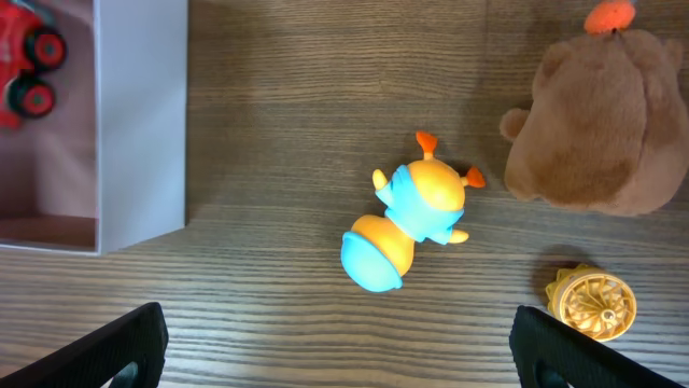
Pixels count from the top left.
The gripper should back off from the brown plush toy; which way should it move sideways?
a. right b. left
Answer: b
Quick question: the yellow ridged disc or the car, which is closer to the gripper's fingertips?
a. the car b. the yellow ridged disc
Answer: b
The direction from the brown plush toy to the yellow ridged disc in the image: down or up?
a. down b. up
Answer: a
quick depth q: does the brown plush toy need to go farther from the cam or closer to the cam to get to the car?
a. closer b. farther
Answer: b
